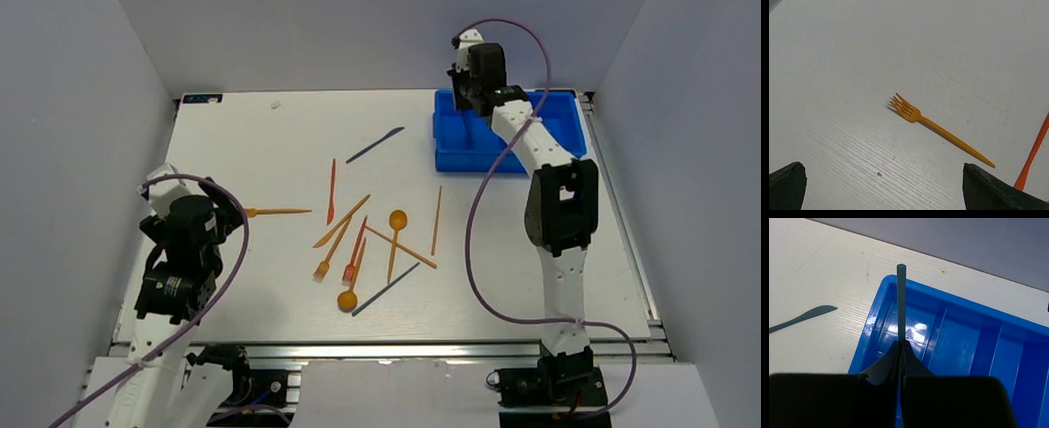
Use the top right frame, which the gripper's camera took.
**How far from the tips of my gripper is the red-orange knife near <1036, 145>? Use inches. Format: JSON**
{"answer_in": 14.3}

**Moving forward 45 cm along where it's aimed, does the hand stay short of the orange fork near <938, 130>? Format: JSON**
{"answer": false}

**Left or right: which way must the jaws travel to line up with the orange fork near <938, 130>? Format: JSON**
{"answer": "right"}

